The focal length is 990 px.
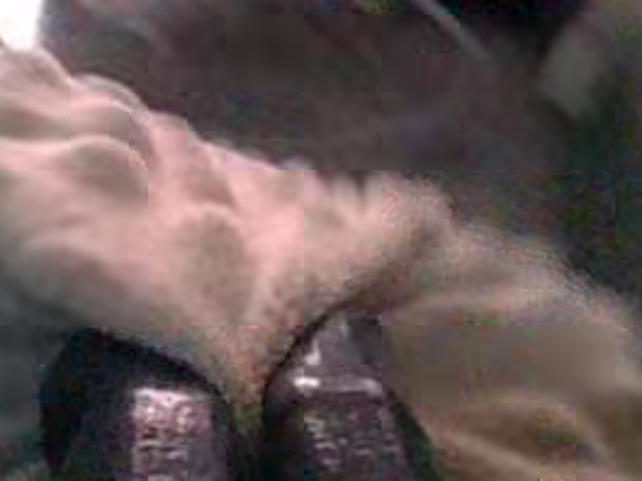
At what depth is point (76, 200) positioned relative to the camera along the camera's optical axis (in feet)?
0.335

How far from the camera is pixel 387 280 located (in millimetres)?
119

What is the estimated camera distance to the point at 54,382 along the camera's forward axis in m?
0.088

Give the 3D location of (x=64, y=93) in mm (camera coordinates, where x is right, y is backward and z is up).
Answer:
(-40, -149, 23)

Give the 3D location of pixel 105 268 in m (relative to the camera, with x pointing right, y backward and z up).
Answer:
(-0.019, -0.086, -0.002)

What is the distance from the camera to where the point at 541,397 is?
0.405 ft

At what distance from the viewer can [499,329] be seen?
0.126m

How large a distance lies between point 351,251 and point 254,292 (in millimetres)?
24

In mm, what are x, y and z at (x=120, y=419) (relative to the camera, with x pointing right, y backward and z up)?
(-14, -69, -13)

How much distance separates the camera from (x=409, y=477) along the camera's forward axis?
7.0 centimetres

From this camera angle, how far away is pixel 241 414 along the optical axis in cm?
7.6

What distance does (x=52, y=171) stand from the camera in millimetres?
109

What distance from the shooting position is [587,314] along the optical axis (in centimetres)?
13.3
